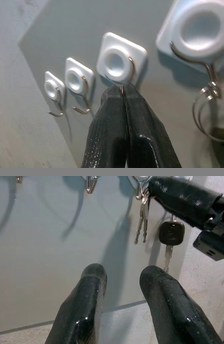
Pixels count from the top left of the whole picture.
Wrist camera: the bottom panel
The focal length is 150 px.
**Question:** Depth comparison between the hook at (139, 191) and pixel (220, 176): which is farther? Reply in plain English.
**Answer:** From the camera's viewpoint, the farther of the hook at (139, 191) and pixel (220, 176) is pixel (220, 176).

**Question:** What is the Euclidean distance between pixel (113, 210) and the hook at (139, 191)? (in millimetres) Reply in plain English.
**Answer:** Measured in 3D, the distance from pixel (113, 210) to the hook at (139, 191) is 39 mm.

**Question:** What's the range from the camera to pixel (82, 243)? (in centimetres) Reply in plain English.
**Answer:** From where the picture was taken, pixel (82, 243) is about 18.2 cm away.

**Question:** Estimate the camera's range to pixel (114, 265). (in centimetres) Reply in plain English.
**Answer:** From the lens, pixel (114, 265) is about 21.3 cm away.

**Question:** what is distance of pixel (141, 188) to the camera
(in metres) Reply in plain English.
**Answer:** The depth of pixel (141, 188) is 0.190 m.

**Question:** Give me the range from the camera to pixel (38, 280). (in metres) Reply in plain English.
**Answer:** Looking through the camera, pixel (38, 280) is about 0.175 m away.

